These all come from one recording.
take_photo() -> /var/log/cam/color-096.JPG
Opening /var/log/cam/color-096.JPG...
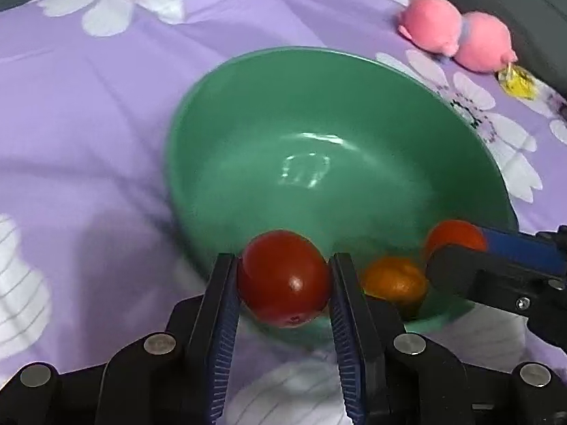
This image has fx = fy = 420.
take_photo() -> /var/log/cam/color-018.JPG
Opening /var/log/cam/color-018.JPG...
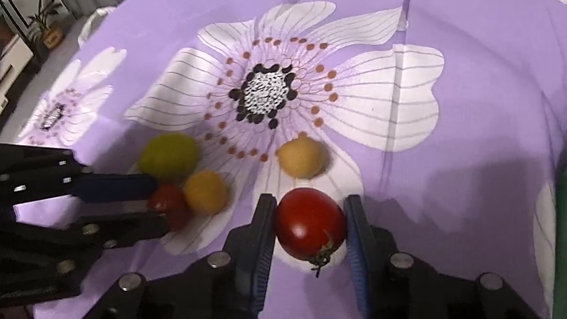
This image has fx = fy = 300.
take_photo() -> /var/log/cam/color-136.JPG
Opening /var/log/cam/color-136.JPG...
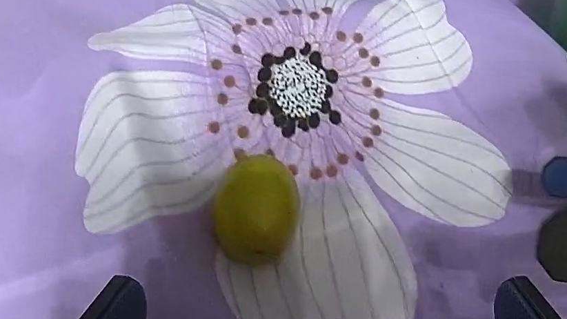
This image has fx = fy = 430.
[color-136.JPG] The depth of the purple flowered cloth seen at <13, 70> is 7.9 inches.
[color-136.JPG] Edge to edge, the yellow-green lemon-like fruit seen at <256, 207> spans 1.3 inches.
